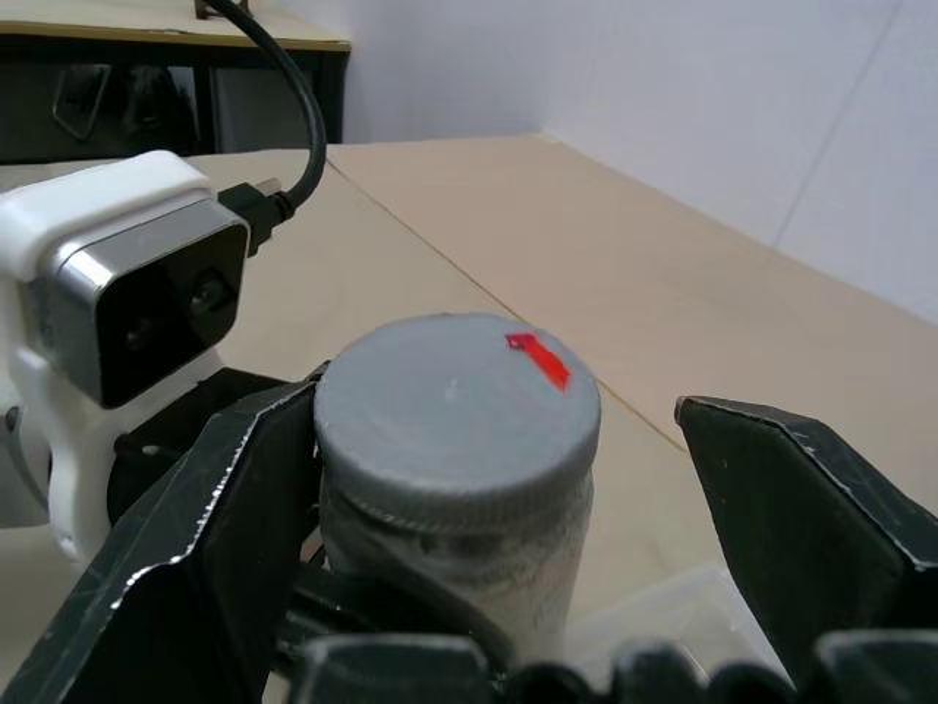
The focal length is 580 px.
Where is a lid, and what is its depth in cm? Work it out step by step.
Pixel: (458, 411)
Edge pixels: (315, 423), (598, 423)
Size in the image = 598 − 315 = 283 px
Real size ≈ 4.5 cm
Depth = focal length × real size / size in the image = 580 × 4.5 / 283 = 9.2 cm
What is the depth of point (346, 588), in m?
0.10
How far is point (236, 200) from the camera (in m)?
0.16
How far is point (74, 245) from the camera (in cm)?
11.1
